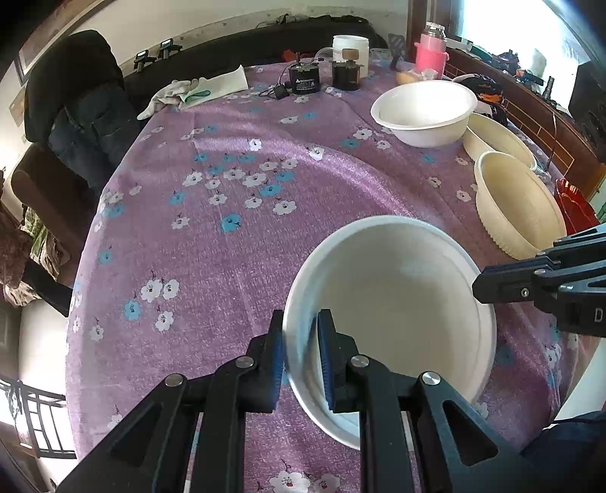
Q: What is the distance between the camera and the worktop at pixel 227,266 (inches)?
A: approx. 7.6 inches
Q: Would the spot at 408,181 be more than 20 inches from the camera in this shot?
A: nope
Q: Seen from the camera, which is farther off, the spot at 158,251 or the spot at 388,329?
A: the spot at 158,251
